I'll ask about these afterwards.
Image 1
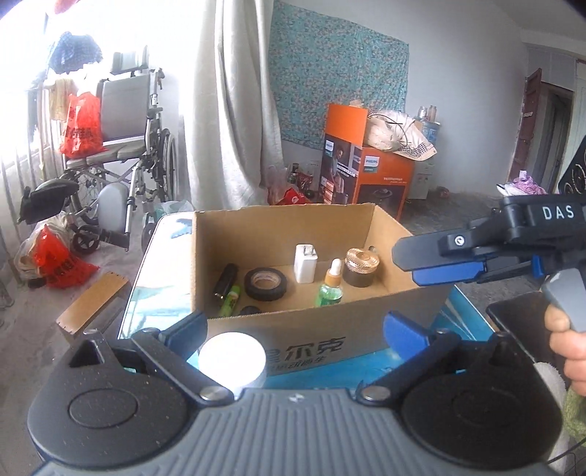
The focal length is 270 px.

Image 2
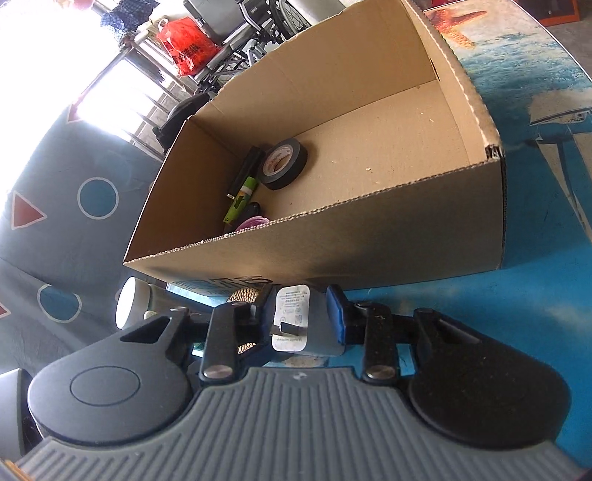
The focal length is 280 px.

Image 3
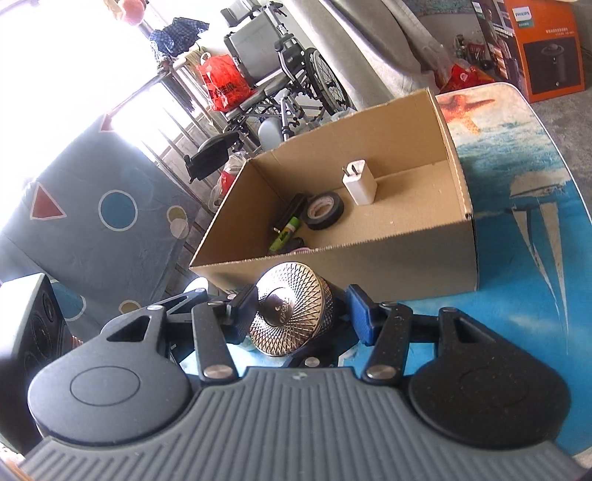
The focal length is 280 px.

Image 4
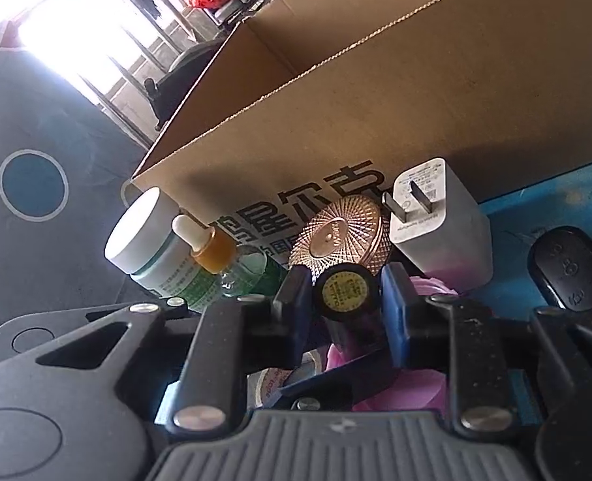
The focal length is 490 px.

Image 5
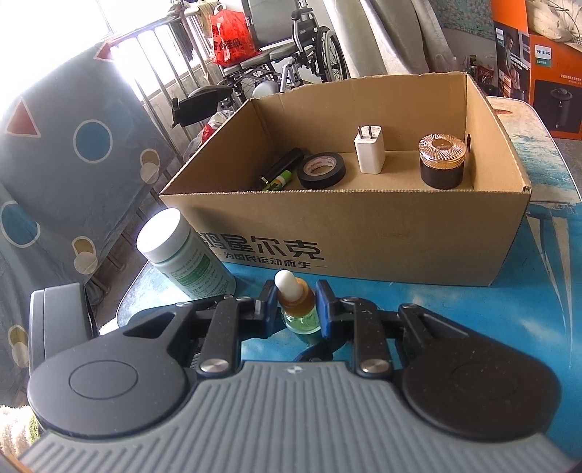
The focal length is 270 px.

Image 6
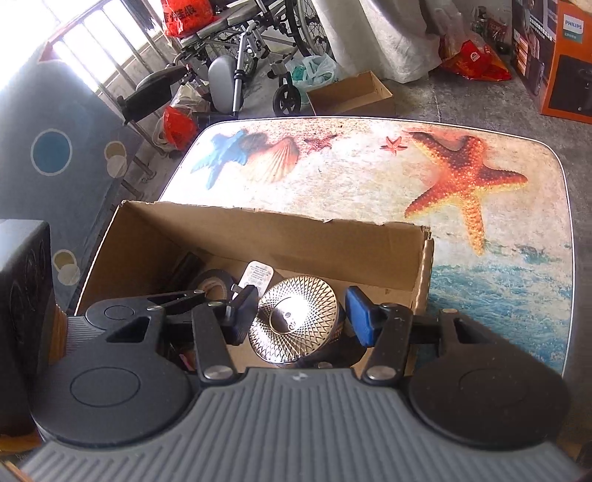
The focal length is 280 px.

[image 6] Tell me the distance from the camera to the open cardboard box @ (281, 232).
20.3 cm.

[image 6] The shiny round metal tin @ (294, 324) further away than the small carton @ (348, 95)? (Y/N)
N.

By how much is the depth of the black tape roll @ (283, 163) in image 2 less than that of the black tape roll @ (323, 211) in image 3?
11.2 cm.

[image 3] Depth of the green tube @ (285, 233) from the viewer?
44.2 cm.

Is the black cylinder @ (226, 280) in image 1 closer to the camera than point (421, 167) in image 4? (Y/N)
N.

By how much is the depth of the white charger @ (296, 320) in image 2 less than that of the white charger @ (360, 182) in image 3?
23.5 cm.

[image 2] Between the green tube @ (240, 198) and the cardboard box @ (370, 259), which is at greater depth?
The green tube.

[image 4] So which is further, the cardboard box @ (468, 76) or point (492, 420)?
The cardboard box @ (468, 76).

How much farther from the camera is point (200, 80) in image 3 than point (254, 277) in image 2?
166.0 cm.

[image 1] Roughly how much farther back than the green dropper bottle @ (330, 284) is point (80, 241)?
81.2 cm.

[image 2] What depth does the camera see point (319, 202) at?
27.3 cm.

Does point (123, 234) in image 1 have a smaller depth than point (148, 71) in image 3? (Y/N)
Y.

